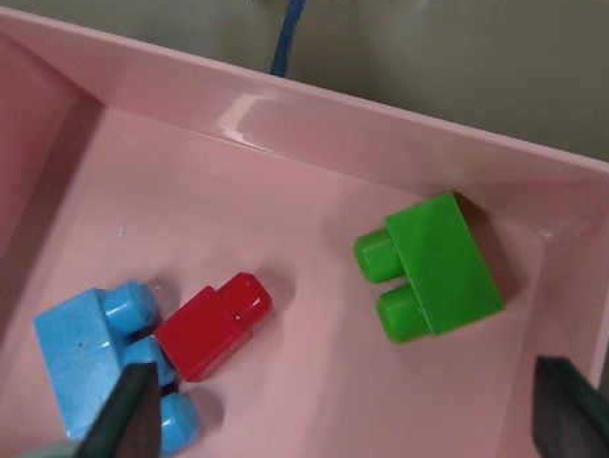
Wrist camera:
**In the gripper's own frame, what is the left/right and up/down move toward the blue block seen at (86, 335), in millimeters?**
Left 123mm; down 56mm.

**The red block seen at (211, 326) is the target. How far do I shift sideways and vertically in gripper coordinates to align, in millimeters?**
Left 56mm; down 46mm.

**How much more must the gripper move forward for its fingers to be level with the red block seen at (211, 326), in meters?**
0.143m.

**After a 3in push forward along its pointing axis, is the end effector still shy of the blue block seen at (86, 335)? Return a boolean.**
True

